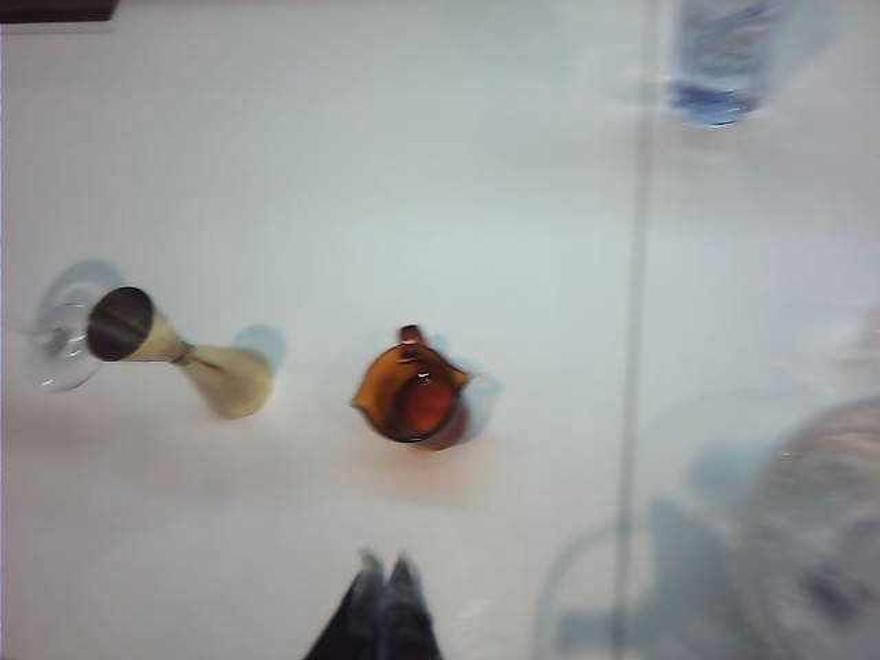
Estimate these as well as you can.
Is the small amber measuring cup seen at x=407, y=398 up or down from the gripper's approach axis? In the end effector's frame, pointing straight at the small amber measuring cup seen at x=407, y=398 requires the gripper to move down.
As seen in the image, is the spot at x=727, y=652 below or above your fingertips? The spot at x=727, y=652 appears below the fingertips in the image.
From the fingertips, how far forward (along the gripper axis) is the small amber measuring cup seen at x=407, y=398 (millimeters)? The small amber measuring cup seen at x=407, y=398: 269 mm.
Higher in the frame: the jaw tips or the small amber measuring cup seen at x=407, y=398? In the frame, the small amber measuring cup seen at x=407, y=398 appears higher than the jaw tips.
